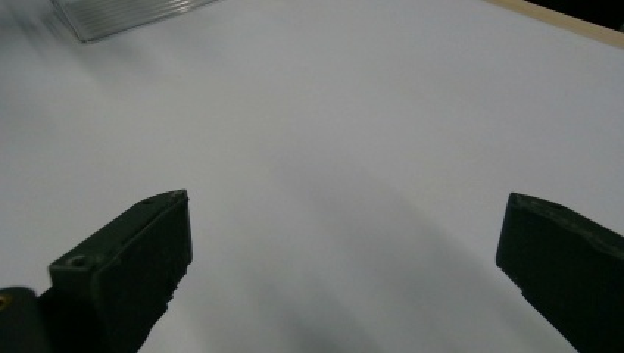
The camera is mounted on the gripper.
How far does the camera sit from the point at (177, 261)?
82mm

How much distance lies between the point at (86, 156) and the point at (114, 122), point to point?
33mm

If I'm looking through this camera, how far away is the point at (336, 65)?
274mm

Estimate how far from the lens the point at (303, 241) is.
169mm

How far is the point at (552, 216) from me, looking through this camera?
75mm

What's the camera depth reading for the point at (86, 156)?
208mm

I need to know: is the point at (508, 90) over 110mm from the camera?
Yes

